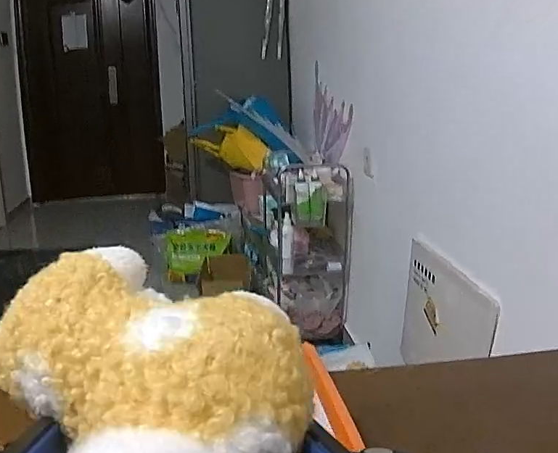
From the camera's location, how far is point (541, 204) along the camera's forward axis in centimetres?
83.0

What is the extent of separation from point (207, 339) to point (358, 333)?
1.787m

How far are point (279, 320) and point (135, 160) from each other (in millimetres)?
4641

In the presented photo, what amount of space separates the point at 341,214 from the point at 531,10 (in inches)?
46.06

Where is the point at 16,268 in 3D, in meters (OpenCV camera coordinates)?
(-0.546, 0.080, 1.034)

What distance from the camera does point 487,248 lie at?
1.015 meters

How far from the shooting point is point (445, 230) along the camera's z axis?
1203 millimetres

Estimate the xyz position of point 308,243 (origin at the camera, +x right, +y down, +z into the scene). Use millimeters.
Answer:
(103, 58, 1922)

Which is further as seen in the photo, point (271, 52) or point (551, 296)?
point (271, 52)

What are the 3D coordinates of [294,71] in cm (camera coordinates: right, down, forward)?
(9.8, -80.1, 272.1)

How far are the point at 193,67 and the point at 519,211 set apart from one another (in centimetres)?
215.1

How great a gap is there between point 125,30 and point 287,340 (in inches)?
182.51

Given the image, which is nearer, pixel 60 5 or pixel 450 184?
pixel 450 184

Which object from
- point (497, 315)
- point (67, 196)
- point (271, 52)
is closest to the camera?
point (497, 315)

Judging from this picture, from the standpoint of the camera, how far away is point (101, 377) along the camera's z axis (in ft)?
0.386

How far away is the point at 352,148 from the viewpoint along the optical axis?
1867mm

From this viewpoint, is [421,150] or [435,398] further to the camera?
[421,150]

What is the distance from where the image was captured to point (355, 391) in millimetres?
391

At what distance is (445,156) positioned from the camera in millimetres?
1185

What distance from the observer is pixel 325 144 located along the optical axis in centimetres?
220.1

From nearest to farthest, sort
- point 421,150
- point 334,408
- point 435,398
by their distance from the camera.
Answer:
point 334,408 < point 435,398 < point 421,150

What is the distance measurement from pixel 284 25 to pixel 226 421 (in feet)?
9.375

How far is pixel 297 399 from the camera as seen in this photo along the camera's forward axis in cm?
11.9
